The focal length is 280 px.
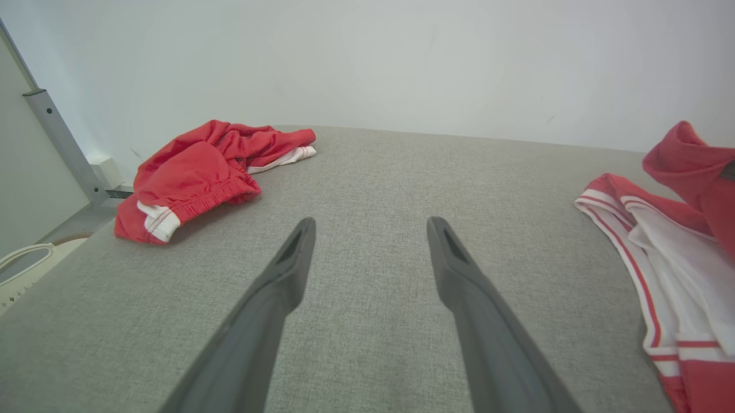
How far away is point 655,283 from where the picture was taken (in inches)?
8.00

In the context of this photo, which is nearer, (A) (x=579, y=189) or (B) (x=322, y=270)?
(B) (x=322, y=270)

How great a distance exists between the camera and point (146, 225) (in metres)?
0.223

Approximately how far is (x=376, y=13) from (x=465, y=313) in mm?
595

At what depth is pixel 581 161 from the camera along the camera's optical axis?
36.4cm

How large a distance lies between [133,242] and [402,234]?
0.800ft

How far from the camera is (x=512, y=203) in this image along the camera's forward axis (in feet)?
0.903

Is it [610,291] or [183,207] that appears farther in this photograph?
[183,207]

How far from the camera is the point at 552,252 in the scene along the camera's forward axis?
0.743 feet

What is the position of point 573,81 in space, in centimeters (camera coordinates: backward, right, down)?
(-52.5, 40.4, -27.3)

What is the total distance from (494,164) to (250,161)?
300 millimetres

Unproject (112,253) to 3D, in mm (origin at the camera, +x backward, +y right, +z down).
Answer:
(-235, -229, 30)

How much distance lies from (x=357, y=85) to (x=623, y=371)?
59.1 centimetres

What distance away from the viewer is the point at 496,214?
0.262 meters

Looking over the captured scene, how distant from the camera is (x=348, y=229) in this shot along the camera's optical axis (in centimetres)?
24.6

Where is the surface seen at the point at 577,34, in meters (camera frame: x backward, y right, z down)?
(-0.481, 0.382, -0.341)

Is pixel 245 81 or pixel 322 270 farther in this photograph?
pixel 245 81

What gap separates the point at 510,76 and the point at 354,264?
0.537 metres

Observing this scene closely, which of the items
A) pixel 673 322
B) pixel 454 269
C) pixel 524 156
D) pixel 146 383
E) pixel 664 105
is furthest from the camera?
pixel 664 105

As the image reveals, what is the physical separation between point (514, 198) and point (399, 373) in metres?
0.211

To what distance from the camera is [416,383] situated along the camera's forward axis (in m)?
0.158

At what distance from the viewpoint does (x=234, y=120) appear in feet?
2.132

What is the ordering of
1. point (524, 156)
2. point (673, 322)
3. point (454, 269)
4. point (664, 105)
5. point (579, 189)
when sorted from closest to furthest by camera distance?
1. point (454, 269)
2. point (673, 322)
3. point (579, 189)
4. point (524, 156)
5. point (664, 105)
